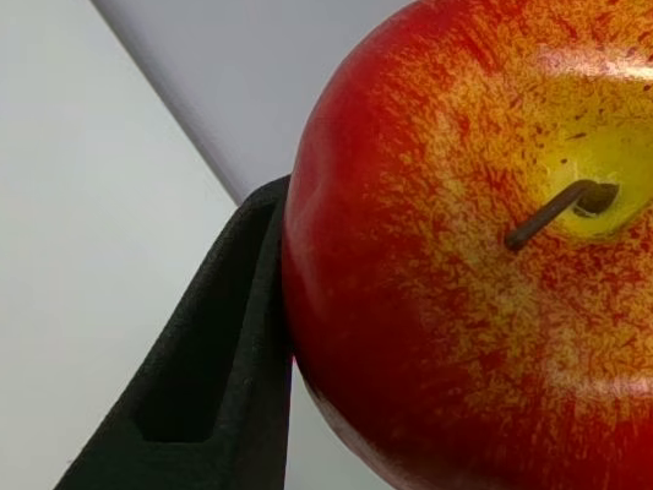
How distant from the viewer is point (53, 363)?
313mm

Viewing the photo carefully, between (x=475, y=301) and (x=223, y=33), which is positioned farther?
(x=223, y=33)

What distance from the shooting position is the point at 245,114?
1.342ft

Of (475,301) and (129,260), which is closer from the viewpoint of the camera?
(475,301)

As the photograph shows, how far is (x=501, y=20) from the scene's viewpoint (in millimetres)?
94

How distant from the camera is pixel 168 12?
429 millimetres

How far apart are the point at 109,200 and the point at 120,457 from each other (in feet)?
0.983

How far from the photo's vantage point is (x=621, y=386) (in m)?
0.078

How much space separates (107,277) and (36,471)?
8.7 centimetres

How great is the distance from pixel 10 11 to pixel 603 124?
0.407 m

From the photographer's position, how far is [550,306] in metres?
0.083

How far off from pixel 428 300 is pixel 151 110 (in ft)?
1.160

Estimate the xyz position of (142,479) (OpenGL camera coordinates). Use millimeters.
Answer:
(-17, -23, -82)

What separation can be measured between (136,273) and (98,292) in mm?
17

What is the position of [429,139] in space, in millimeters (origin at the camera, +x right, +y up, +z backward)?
(12, 12, -89)

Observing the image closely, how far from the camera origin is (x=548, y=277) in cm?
8.4

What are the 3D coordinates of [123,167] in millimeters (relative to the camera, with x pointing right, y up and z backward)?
(-90, 36, -388)

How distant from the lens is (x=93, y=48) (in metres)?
0.437

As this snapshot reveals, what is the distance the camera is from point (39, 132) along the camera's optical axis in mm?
385

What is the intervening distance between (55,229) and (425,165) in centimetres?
29.1
